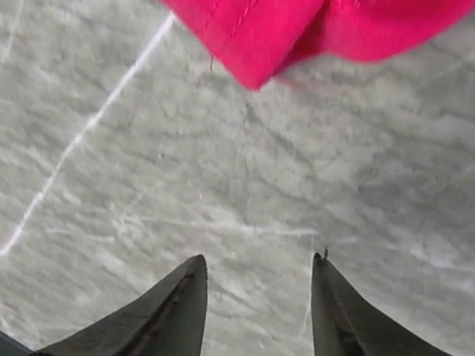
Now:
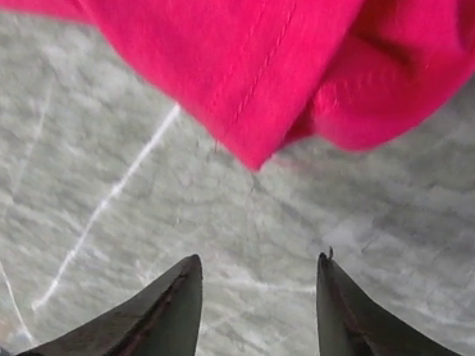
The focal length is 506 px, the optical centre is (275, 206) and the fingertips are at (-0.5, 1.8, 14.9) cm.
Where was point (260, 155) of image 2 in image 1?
[261, 71]
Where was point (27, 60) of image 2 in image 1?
out of view
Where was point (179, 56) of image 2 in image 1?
out of view
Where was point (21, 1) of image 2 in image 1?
out of view
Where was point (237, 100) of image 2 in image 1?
[244, 1]
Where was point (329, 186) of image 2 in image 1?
[330, 115]
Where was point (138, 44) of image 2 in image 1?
out of view
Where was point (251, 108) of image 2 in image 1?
[259, 9]
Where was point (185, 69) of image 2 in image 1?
out of view
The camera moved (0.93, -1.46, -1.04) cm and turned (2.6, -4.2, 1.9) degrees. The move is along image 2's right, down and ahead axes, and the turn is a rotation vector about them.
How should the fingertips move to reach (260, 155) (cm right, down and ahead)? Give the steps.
In image 1: (261, 71)
Lens distortion: small
With the camera's turn undone = (261, 71) rotated by (-2.6, 4.2, -1.9) degrees = (294, 95)
Shift in y = 95 - 155 = -60 px
Pixels from centre = 95 - 206 = -111 px
Depth = (focal length * move down - pixels from centre * move ahead) / shift = (506 * (-1.46) - (-111) * (-1.04)) / (-60) = (-738.76 - 115.44) / (-60) = -854.2 / (-60) = 14.2 cm
Right of the camera = (x - centre x) * depth / focal length = (260 - 275) * 14.2 / 506 = -0.4 cm
Down from the camera = (y - centre y) * depth / focal length = (155 - 206) * 14.2 / 506 = -1.4 cm
Offset = (right, down, depth) - fingertips = (-0.4, -1.4, 14.2) - (-0.5, 1.8, 14.9) = (0.1, -3.2, -0.7) cm
Between the fingers? no
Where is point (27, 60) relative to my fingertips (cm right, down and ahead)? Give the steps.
In image 1: out of view, so can't triangulate
Depth by eye: about 18.4 cm
Right of the camera = (x - centre x) * depth / focal length = (27 - 275) * 18.4 / 506 = -9.0 cm
Down from the camera = (y - centre y) * depth / focal length = (60 - 206) * 18.4 / 506 = -5.3 cm
Offset = (right, down, depth) - fingertips = (-9.0, -5.3, 18.4) - (-0.5, 1.8, 14.9) = (-8.5, -7.1, 3.5) cm
Between the fingers? no
